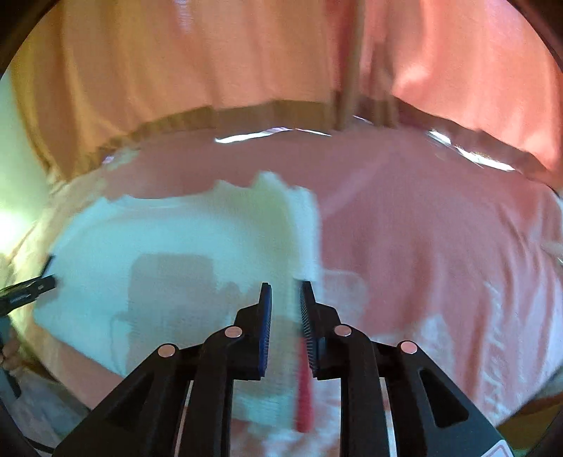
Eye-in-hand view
Pixel 234,53 is at a depth of 0.291 m.
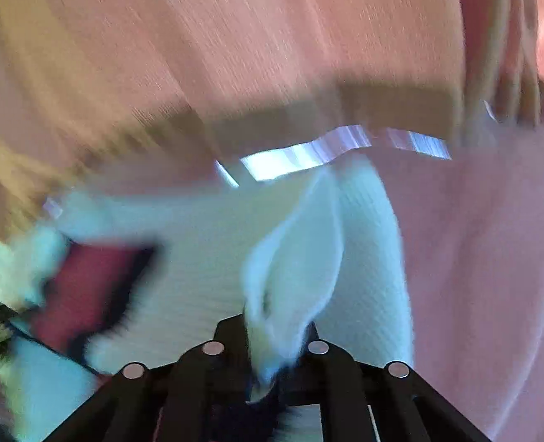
Pixel 341,100 is at a depth of 0.233 m.
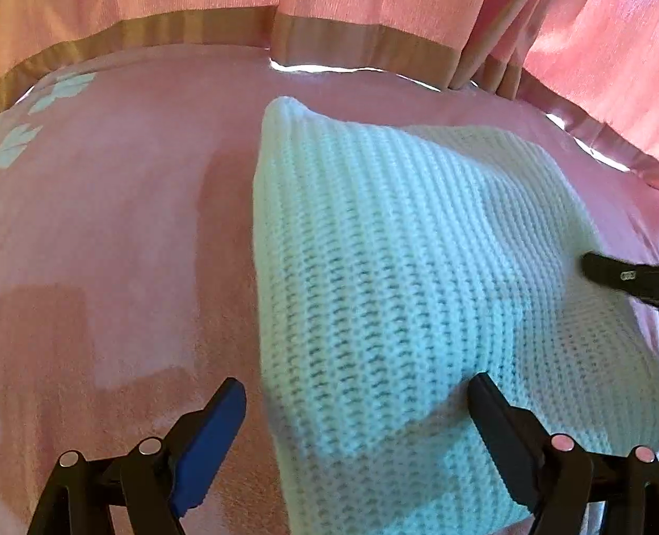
Pixel 291,21 is at a depth of 0.313 m.
